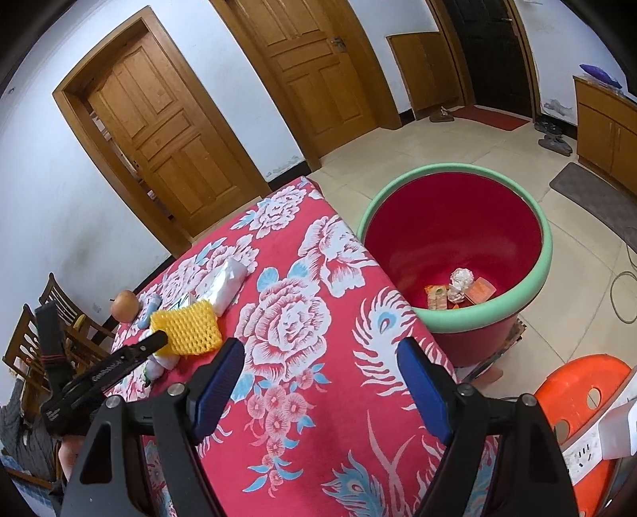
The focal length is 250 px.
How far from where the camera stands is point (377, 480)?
0.365ft

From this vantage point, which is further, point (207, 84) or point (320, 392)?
point (207, 84)

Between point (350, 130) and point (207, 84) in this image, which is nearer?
point (207, 84)

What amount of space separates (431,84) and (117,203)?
293.5cm

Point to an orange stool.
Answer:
(577, 398)

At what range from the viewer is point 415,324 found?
173mm

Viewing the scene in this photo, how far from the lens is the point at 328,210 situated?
325 mm

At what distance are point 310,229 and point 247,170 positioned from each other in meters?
1.629

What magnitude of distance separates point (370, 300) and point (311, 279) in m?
0.072

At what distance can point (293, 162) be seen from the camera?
1.760 m

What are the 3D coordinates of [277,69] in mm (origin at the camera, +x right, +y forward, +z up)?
(-331, 1395, 1645)

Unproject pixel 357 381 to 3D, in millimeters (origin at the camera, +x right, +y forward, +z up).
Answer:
(28, 165, -76)

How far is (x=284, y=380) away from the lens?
0.622ft

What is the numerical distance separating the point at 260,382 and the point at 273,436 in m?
0.052

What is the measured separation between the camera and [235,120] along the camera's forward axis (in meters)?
1.394

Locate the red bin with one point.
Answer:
[546, 255]

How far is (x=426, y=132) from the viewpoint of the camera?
5.263ft

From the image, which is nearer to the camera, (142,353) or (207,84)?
(142,353)

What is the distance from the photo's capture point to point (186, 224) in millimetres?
2000
